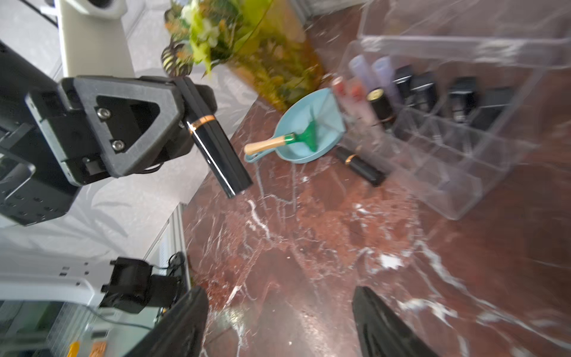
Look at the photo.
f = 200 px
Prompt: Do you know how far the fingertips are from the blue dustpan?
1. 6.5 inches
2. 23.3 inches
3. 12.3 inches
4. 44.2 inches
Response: 3

